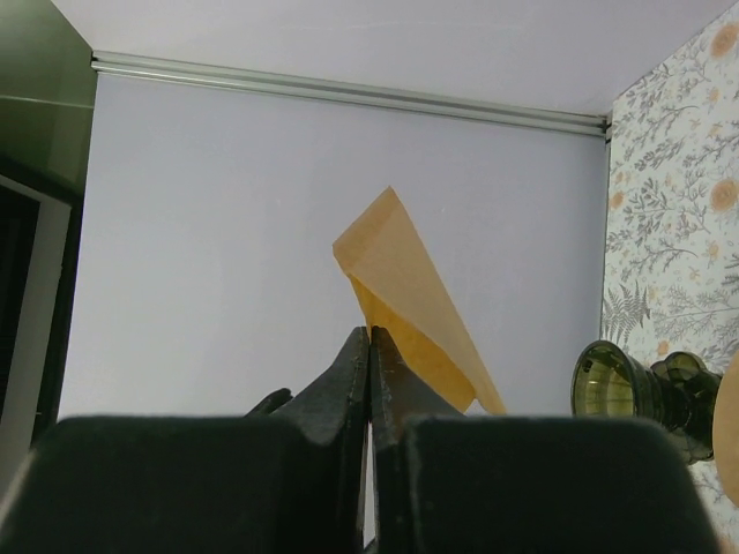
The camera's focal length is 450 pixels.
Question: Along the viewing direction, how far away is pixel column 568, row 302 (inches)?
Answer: 33.7

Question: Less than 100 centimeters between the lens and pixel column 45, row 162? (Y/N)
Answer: N

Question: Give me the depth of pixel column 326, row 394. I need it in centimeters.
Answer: 8.9

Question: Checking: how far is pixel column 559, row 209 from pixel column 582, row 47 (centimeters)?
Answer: 29.5

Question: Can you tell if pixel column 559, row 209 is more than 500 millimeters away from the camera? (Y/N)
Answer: Y

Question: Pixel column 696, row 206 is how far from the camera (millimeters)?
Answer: 579

